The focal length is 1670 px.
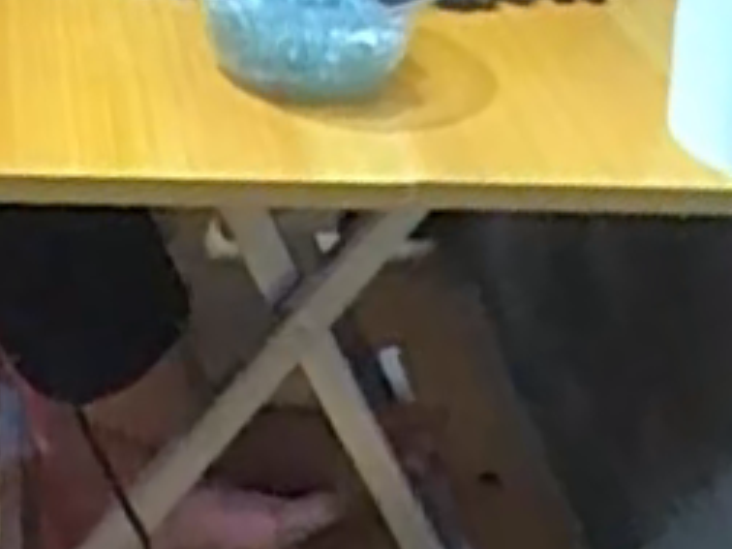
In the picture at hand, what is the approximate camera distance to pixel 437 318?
132.2 cm

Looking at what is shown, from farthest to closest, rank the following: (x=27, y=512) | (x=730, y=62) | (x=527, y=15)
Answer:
1. (x=27, y=512)
2. (x=527, y=15)
3. (x=730, y=62)

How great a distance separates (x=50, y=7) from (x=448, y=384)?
58.3cm

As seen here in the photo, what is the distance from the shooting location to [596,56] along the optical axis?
98.5 cm

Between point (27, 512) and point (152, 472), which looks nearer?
point (152, 472)

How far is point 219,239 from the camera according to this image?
140.2 cm

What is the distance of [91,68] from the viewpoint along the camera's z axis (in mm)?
903

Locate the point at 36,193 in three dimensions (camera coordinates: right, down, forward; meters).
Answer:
(-0.147, -0.036, 0.739)

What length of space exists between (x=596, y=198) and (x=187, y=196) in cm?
19.6

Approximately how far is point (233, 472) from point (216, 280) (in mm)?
211

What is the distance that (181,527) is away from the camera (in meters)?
1.23

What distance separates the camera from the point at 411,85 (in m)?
0.86

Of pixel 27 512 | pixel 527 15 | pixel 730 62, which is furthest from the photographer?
pixel 27 512

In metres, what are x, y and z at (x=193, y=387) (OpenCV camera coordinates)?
(-0.109, 0.071, 1.047)

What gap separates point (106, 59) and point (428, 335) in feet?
1.62

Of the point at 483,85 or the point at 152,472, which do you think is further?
the point at 152,472

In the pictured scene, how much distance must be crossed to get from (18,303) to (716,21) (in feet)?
1.47

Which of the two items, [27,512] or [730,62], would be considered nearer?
[730,62]

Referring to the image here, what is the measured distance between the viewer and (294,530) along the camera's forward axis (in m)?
1.27

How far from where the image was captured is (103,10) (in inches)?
35.65

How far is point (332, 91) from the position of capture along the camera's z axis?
83.6 cm

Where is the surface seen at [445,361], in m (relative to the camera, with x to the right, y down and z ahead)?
(0.065, 0.071, 1.355)

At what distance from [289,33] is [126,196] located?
0.14 m
